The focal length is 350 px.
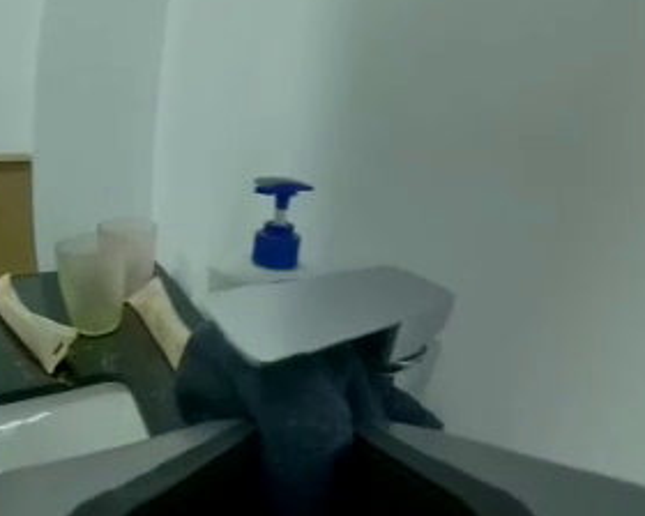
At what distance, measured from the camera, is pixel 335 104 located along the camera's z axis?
0.252 meters

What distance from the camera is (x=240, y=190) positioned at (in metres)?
0.357

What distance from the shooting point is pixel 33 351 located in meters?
0.281

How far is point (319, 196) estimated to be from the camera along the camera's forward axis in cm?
27.4

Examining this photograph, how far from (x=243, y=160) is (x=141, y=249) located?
0.606 ft

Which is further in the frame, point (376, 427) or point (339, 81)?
point (339, 81)

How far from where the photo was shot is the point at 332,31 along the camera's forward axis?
244mm

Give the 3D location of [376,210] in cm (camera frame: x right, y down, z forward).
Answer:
(3.7, -3.2, 23.5)

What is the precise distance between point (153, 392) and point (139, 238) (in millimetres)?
204

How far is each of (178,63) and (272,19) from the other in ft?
0.818

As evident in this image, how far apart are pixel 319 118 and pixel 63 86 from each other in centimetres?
46.1

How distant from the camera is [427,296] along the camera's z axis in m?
0.143

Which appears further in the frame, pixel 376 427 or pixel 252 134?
pixel 252 134

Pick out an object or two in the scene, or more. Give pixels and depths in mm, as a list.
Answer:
- dark cloth (291, 429): 91 mm
- faucet spout (335, 307): 124 mm

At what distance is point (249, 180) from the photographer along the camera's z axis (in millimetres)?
343

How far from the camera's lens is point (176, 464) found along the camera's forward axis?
0.070 metres

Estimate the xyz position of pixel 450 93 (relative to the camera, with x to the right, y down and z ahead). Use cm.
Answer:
(7.5, -9.5, 18.6)
